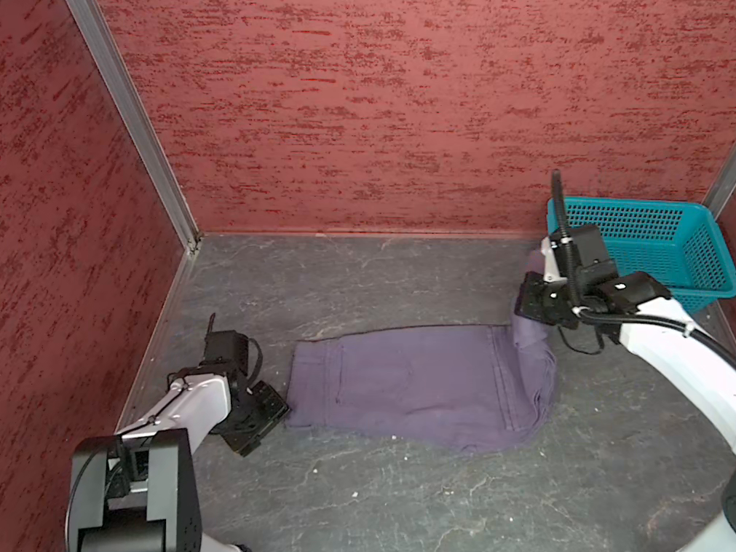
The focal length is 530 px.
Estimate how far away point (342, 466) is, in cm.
89.2
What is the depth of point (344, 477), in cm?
88.4
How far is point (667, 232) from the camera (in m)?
1.207
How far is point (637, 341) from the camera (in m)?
0.588
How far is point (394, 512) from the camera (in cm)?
84.7
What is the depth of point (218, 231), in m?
1.269
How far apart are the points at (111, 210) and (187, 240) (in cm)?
29.4
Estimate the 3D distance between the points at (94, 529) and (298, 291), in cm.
72.3
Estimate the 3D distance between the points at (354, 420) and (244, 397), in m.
0.246
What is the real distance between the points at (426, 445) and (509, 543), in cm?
20.2
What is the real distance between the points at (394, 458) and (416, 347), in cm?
23.0
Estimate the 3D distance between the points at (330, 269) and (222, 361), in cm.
46.3
